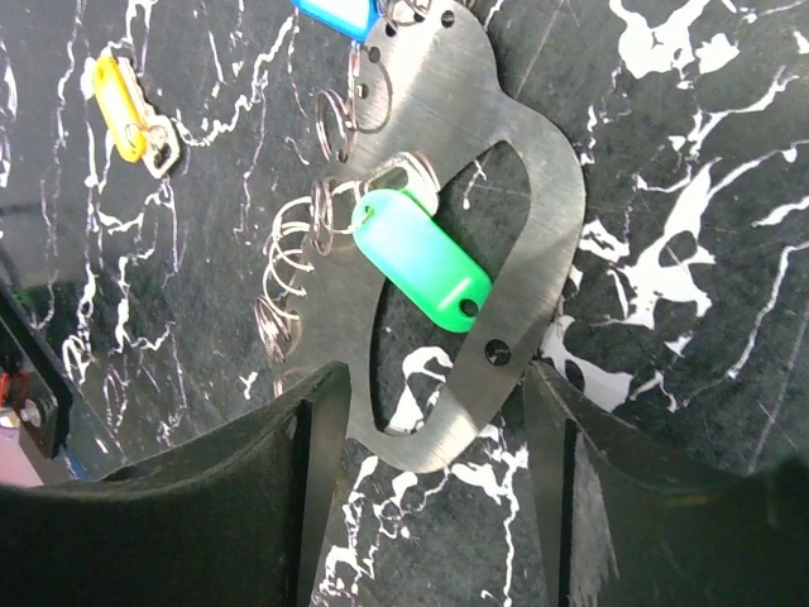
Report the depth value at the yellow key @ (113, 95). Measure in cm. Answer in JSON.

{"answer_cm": 23.5}

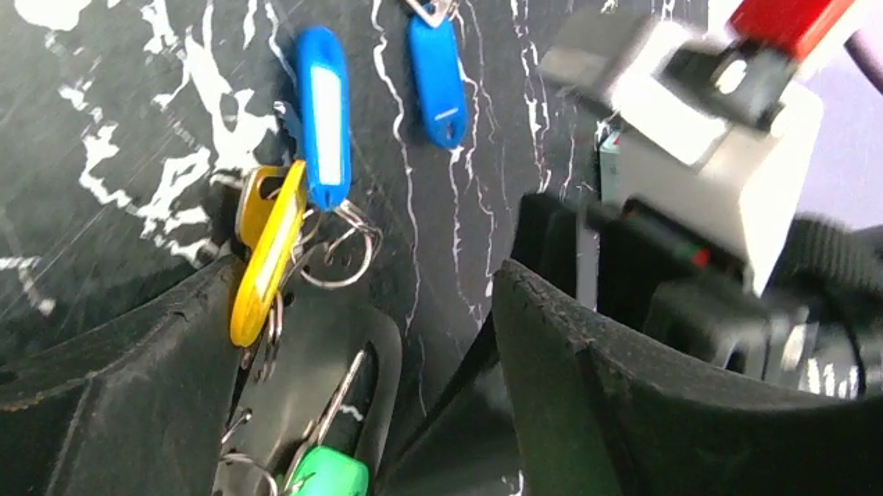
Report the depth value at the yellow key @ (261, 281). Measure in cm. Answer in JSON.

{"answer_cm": 13.6}

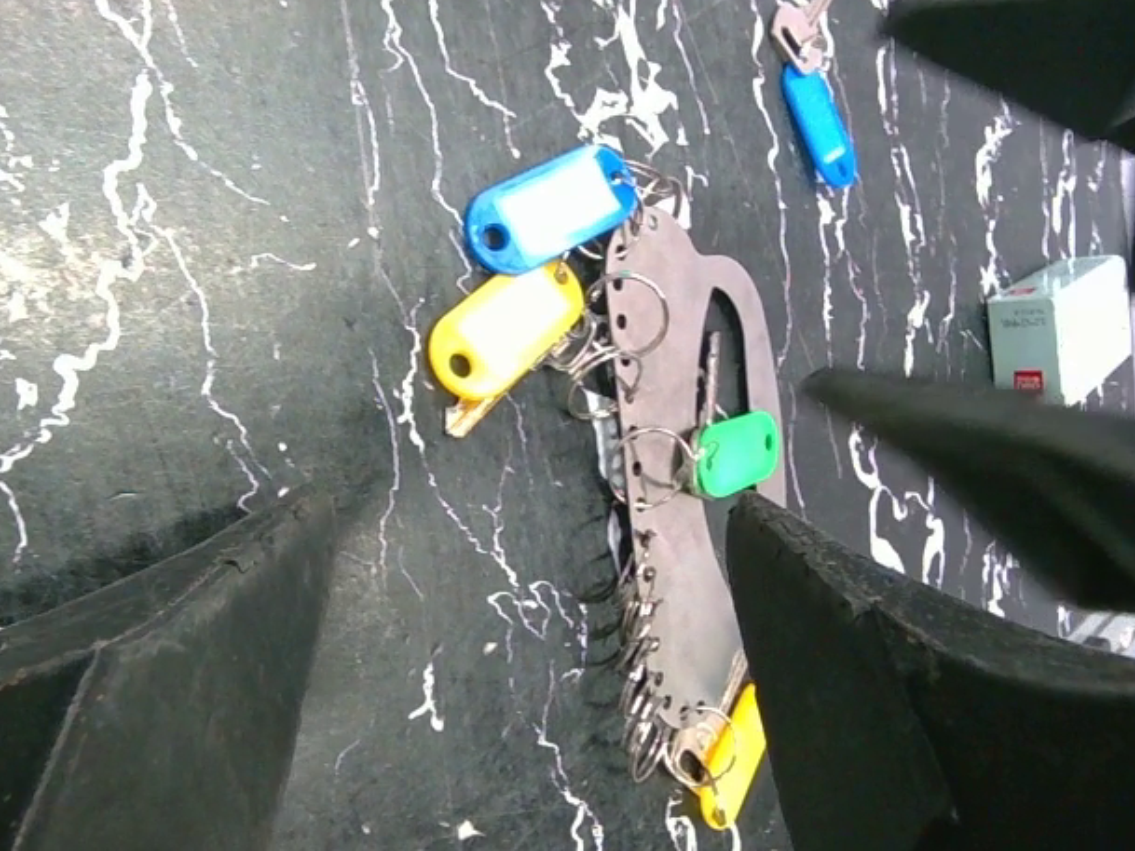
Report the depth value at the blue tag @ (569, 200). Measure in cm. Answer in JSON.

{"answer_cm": 19.9}

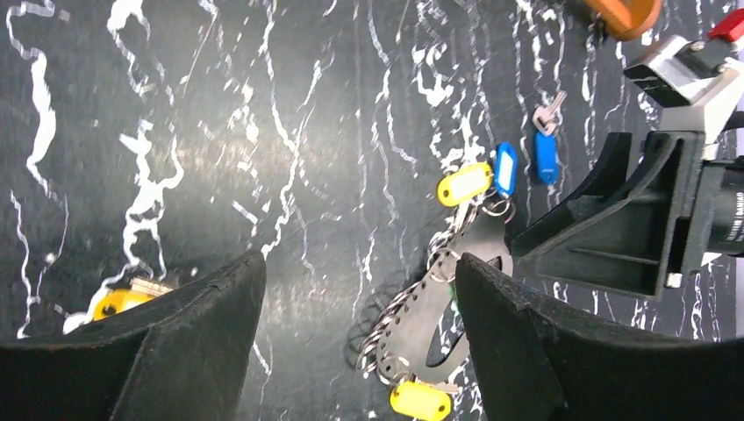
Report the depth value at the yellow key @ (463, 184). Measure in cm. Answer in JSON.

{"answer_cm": 28.5}

